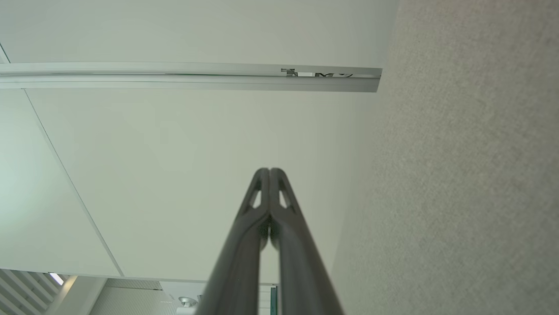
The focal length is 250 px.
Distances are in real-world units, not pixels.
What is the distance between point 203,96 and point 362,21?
445mm

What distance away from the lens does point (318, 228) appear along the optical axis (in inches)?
39.07

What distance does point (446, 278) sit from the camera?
199 mm

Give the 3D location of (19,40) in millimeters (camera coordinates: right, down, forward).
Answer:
(-677, -305, 602)

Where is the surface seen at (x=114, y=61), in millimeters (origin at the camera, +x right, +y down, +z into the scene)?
(-435, -253, 641)

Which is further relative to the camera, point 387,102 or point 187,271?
point 187,271

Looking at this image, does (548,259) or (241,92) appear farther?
(241,92)

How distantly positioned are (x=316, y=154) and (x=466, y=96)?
2.011ft

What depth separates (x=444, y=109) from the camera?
211 mm

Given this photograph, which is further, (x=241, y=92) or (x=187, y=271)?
(x=187, y=271)

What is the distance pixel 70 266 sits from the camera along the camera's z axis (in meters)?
1.160

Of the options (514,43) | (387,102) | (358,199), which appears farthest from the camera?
(358,199)

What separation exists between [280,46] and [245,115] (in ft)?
0.688

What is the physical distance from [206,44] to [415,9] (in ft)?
1.614

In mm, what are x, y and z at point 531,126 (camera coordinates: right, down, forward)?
(140, -17, 137)

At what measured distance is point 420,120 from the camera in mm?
247

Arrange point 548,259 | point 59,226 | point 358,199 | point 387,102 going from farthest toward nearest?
point 59,226
point 358,199
point 387,102
point 548,259

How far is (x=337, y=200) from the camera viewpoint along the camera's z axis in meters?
0.911

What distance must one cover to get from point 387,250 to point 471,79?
208mm

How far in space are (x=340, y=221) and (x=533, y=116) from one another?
875 mm

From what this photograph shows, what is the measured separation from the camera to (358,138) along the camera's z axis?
0.761 metres

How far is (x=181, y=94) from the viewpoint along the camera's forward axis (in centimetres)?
69.1

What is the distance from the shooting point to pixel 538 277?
130 mm
